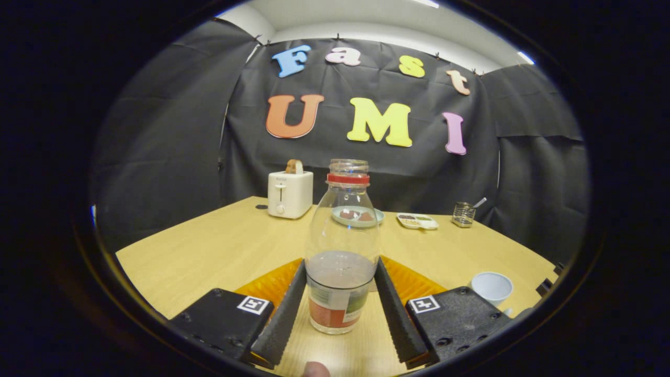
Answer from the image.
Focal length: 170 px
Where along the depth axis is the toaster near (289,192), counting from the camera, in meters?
Approximately 0.542 m.
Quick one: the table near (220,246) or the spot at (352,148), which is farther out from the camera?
The spot at (352,148), by depth.
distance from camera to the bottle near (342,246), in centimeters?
Approximately 10.7 cm.
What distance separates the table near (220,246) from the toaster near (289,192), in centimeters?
Close to 29.6 cm.
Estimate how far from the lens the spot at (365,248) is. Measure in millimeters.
The spot at (365,248) sits about 110 mm away.
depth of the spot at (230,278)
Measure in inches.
It's roughly 8.6 in from the lens.
